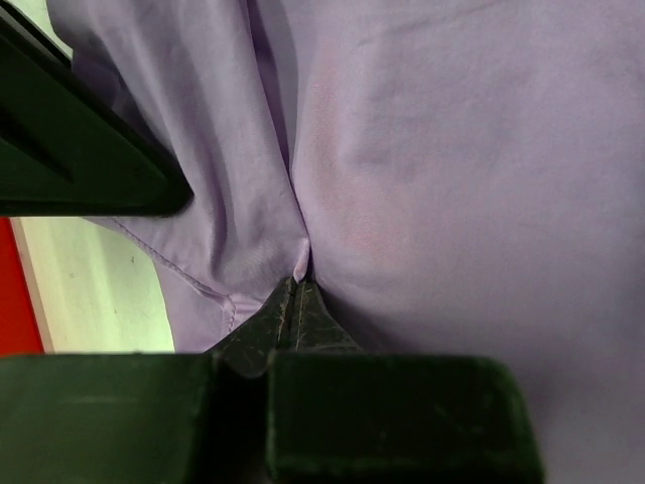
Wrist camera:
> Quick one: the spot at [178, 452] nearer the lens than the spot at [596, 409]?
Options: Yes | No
Yes
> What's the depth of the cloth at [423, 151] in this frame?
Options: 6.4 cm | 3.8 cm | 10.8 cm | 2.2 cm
10.8 cm
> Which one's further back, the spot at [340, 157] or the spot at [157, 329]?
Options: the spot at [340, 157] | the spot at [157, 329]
the spot at [157, 329]
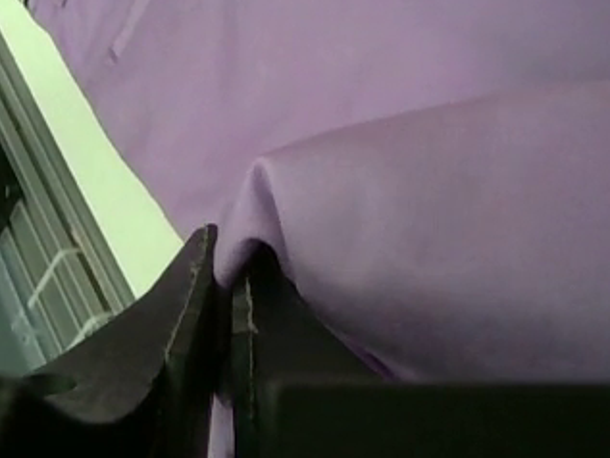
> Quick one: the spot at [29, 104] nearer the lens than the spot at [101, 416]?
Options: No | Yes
No
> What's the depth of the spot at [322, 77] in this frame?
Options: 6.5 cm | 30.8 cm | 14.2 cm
30.8 cm
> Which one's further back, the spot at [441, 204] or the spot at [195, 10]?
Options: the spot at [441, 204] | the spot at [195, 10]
the spot at [195, 10]
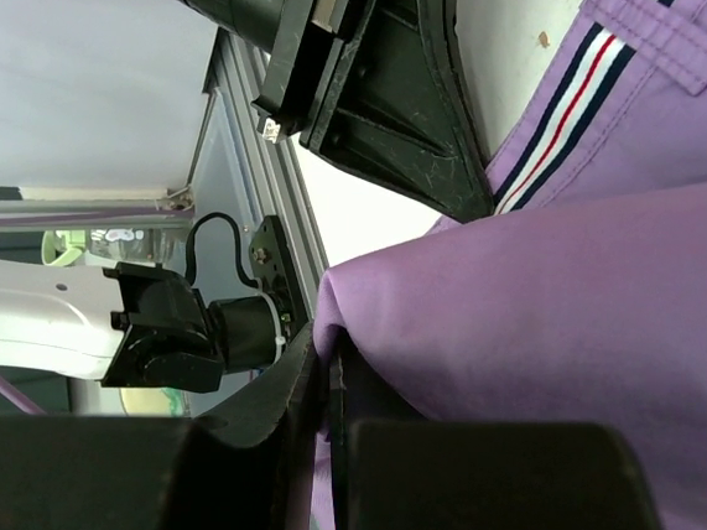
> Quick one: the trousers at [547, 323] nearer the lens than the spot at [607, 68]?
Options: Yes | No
Yes
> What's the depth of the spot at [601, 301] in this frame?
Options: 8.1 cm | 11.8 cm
11.8 cm
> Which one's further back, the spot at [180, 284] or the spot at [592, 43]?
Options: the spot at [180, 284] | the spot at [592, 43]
the spot at [180, 284]
